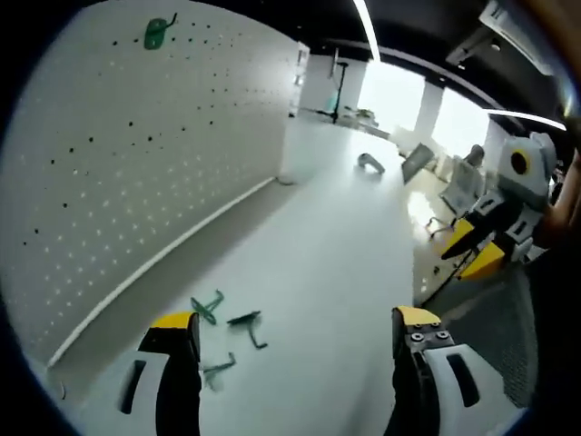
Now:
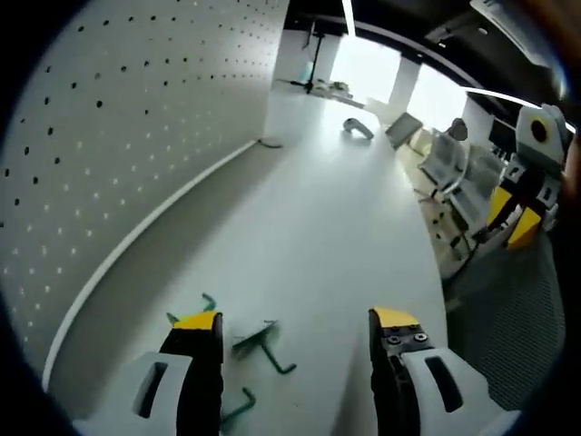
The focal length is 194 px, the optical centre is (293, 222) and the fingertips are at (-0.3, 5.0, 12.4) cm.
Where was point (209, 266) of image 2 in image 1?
[222, 274]
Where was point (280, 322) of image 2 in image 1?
[263, 313]
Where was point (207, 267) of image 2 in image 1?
[220, 275]
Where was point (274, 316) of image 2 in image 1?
[260, 309]
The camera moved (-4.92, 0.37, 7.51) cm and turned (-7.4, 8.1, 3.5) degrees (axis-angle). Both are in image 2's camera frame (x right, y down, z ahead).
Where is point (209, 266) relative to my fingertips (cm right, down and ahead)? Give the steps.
In image 1: (222, 274)
Lens distortion: too large to triangulate
Estimated depth ≈ 17.0 cm
Right of the camera ≈ -8.1 cm
Down from the camera ≈ 4.3 cm
From the fingertips = (right, down, depth) − fingertips = (-8.1, 4.3, 17.0) − (-0.3, 5.0, 12.4) = (-7.8, -0.7, 4.6) cm
Would closing now pinch that exact spot? no
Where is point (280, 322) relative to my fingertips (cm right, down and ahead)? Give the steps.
In image 1: (263, 313)
Lens distortion: small
Corrected for the turn = (263, 313) rotated by (7.4, -8.1, -3.5) degrees = (241, 289)
Disparity in x = 241 − 280 = -39 px
Pixels from centre = 241 − 293 = -52 px
Depth = (focal length × move right − pixels from centre × move ahead) ÷ disparity = (194 × (-4.92) − (-52) × 7.51) ÷ (-39) = (-954.48 − (-390.52)) ÷ (-39) = -563.96 ÷ (-39) = 14.5 cm
Right of the camera ≈ -1.0 cm
Down from the camera ≈ 8.3 cm
From the fingertips = (right, down, depth) − fingertips = (-1.0, 8.3, 14.5) − (-0.3, 5.0, 12.4) = (-0.7, 3.3, 2.1) cm
Would closing now pinch that exact spot? no
